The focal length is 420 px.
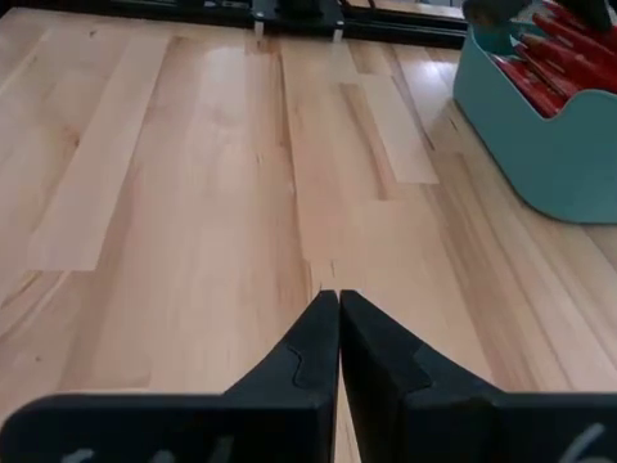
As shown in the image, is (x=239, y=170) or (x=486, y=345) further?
(x=239, y=170)

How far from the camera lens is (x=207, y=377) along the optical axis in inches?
9.02

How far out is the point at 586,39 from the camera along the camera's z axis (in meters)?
0.38

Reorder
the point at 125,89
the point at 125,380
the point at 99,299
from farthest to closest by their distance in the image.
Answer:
the point at 125,89
the point at 99,299
the point at 125,380

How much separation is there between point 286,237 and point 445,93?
0.32 m

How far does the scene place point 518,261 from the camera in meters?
0.33

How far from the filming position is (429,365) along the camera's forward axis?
0.218 ft

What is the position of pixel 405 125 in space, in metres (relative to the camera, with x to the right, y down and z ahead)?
(0.103, -0.112, 0.446)

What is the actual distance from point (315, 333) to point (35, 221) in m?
0.28

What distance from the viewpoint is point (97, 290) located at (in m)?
0.26

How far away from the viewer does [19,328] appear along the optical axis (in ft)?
0.76

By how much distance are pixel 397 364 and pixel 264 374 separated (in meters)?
0.02

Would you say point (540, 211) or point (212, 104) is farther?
point (212, 104)

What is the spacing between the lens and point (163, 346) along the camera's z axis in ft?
0.78

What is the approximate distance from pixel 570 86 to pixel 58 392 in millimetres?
456

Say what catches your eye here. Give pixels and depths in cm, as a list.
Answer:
- basket (575, 156): 32.0 cm

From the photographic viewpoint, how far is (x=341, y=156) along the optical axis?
391 millimetres

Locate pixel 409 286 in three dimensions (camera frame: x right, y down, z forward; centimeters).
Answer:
(7.1, 3.9, 29.6)
